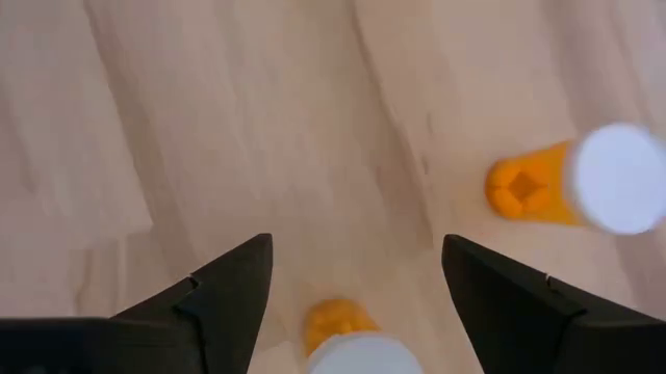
How far must the end effector travel sideways and vertically to aim directly at the white cap at (618, 157)? A rough figure will do.
right 11 cm and up 2 cm

Tell me how far into the scene the white cap at (618, 157) sits, measured from the camera. A rough figure will do.
about 13 cm

